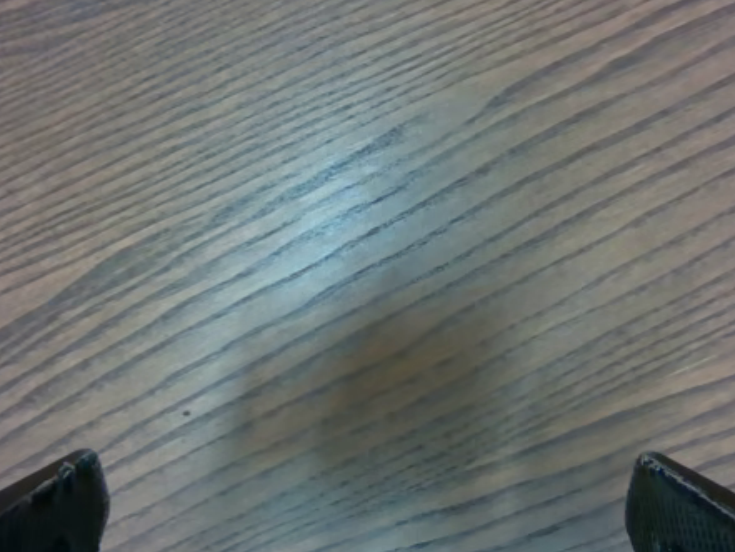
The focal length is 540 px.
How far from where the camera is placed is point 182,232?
0.630ft

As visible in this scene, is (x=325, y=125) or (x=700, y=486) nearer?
(x=700, y=486)

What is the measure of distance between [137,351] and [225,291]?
0.039 m

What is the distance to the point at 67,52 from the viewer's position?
195mm

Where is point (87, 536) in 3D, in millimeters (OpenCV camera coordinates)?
(-47, 43, 89)

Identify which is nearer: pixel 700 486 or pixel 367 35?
pixel 700 486

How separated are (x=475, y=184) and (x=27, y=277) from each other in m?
0.164

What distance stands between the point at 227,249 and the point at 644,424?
15.8cm

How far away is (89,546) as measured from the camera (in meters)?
0.089

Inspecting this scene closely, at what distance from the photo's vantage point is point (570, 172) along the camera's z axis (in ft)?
0.618

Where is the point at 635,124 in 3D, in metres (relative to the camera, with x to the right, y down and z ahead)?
(0.093, -0.053, 0.188)

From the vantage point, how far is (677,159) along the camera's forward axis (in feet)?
0.615

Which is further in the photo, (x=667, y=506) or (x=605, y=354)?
(x=605, y=354)

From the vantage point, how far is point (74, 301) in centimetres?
19.3

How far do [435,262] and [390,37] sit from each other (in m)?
0.081

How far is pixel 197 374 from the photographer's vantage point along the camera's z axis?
7.51 inches

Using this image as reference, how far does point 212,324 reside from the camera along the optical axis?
0.627 ft

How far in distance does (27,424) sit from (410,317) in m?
0.143

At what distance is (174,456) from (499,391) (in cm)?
11.7

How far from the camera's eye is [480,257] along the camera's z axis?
189 millimetres

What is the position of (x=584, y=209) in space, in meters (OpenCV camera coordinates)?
(0.075, -0.023, 0.188)
